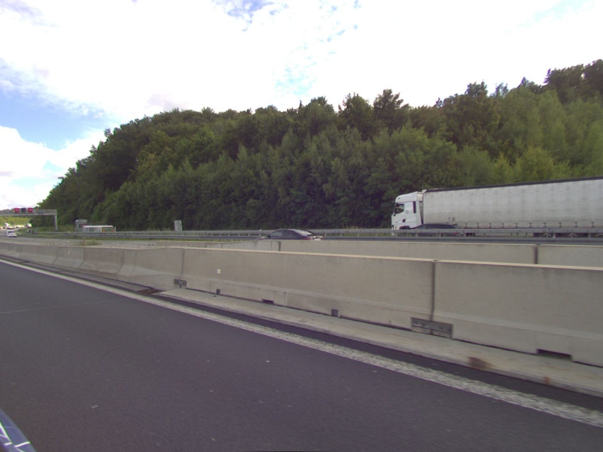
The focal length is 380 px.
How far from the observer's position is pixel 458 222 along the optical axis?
27550 mm

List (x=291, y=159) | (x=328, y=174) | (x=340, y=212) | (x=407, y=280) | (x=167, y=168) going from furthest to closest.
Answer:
(x=167, y=168)
(x=291, y=159)
(x=328, y=174)
(x=340, y=212)
(x=407, y=280)

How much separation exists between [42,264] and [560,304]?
19.4 meters

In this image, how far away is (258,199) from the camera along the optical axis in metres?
64.1

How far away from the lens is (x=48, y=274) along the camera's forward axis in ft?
43.2

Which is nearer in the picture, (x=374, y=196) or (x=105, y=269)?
(x=105, y=269)

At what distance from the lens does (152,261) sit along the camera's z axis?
9.72 metres

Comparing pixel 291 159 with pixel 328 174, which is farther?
pixel 291 159

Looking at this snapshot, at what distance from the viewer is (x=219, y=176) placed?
65891 millimetres

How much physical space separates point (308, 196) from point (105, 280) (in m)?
40.6

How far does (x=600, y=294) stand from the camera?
12.3 ft

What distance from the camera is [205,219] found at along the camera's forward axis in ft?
210

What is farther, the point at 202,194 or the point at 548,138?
the point at 202,194

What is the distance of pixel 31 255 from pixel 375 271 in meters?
20.0

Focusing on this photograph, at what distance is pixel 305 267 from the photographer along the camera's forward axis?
20.5 ft

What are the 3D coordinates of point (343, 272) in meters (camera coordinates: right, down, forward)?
(0.64, 0.68, 5.75)

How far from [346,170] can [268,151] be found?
61.3 feet

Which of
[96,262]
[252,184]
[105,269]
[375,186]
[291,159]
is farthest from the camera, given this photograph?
[252,184]

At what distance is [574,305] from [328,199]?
152 ft

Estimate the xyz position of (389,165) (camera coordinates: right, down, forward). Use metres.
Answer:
(10.32, -6.93, 44.74)

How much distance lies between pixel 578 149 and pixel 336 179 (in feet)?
105

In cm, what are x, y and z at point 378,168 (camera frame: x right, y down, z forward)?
(956, -699, 4739)

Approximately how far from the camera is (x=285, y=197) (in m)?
53.2
